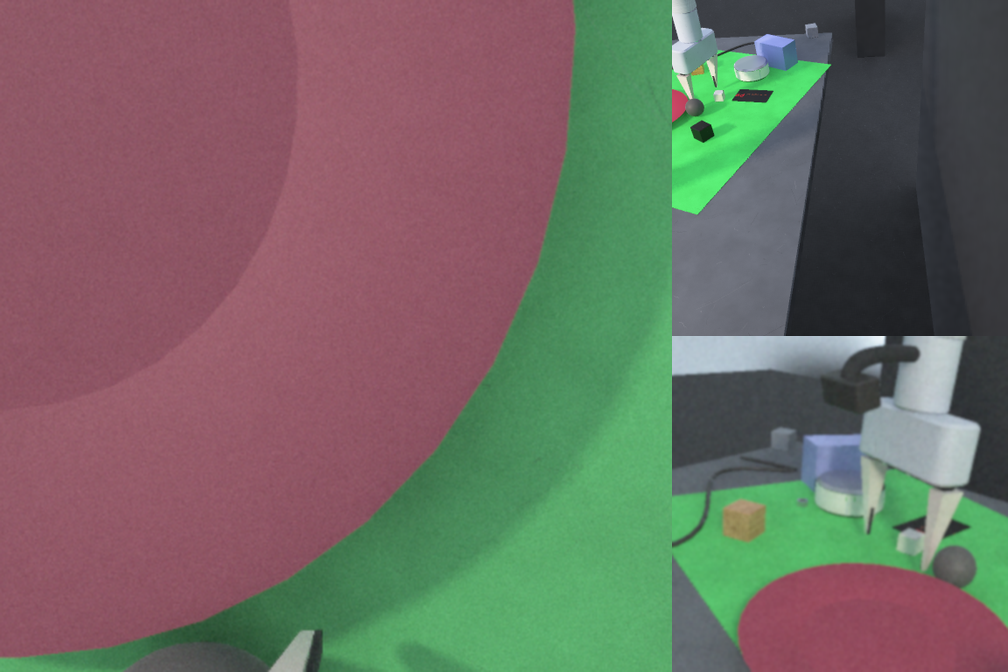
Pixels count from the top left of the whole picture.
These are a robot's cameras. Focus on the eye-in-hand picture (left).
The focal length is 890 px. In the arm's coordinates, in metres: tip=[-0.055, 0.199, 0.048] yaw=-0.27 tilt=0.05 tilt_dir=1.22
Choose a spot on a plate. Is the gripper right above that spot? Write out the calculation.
Plate: at (185, 290)
Going straight down, the gripper lands at: (538, 614)
Gap right in the picture ~ -0.064 m
Gap up in the picture ~ 0.063 m
Picture right, in the arm's axes = (cos(yaw), sin(yaw)) = (cos(-0.27), sin(-0.27)) = (0.964, -0.267)
Picture up, in the arm's axes = (-sin(yaw), cos(yaw)) = (0.267, 0.964)
Move = gap right * picture right + gap up * picture up = -0.064 * (0.964, -0.267) + 0.063 * (0.267, 0.964) = (-0.045, 0.078) m
New position = tip + move = (-0.055, 0.199) + (-0.045, 0.078) = (-0.100, 0.277) m
Distance to move = sqrt((-0.045)**2 + 0.078**2) = 0.090 m
Lined up (within 0.02 m)? 0.090 >= 0.02, so no
